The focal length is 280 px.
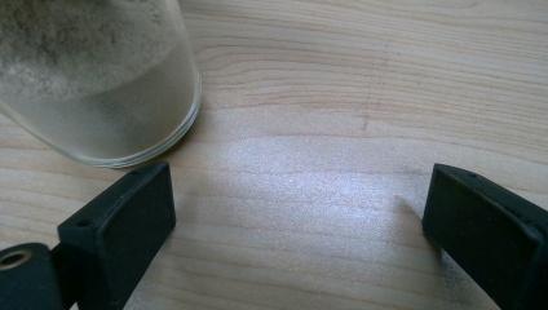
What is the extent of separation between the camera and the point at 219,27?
7.9 cm

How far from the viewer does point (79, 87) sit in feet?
0.12

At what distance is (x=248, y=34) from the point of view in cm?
7.8

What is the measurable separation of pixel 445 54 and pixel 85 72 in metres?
0.08

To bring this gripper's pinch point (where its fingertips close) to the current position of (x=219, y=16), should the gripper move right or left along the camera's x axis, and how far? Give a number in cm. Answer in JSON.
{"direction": "left", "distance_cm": 2.5}

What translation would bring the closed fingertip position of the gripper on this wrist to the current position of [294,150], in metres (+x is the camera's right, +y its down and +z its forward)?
(-0.004, -0.007, -0.052)

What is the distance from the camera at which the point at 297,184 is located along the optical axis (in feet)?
0.19

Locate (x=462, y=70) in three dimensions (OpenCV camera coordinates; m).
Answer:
(0.049, -0.022, 0.072)

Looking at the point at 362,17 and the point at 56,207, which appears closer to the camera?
the point at 56,207

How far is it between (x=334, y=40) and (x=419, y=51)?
0.02m

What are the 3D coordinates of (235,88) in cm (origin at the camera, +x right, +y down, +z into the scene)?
(-0.9, -1.6, 6.9)

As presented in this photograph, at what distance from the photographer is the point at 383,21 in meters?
0.08

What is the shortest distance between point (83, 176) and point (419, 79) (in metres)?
0.08

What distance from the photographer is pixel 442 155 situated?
60 mm

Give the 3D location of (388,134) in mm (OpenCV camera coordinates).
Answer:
(26, -4, 63)

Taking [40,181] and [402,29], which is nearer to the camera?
[40,181]

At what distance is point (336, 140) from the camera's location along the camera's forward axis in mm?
62

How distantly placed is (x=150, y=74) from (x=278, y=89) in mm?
33

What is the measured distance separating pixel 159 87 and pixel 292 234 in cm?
3.5

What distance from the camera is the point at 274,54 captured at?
74 mm

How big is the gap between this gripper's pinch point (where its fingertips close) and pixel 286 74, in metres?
0.05

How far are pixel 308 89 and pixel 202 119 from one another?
26 millimetres

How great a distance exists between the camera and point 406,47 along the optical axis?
0.08 meters
